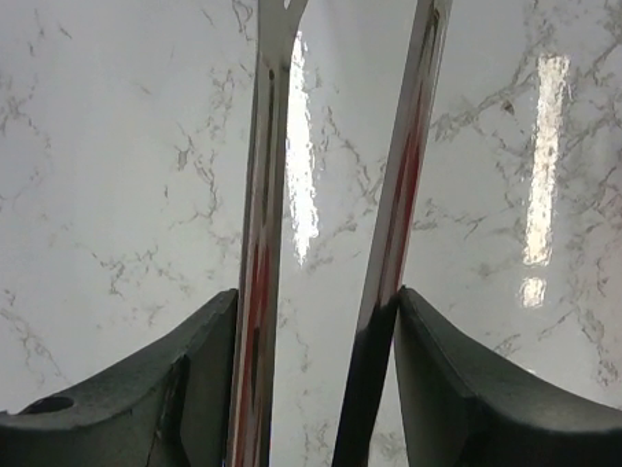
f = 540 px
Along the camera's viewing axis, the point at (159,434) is 0.074 m out.
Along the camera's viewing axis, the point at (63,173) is 0.301 m out.
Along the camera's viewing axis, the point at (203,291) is 0.323 m out.
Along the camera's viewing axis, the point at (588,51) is 0.243 m out.
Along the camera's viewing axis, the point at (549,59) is 0.247 m out.
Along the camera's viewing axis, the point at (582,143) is 0.261 m out.
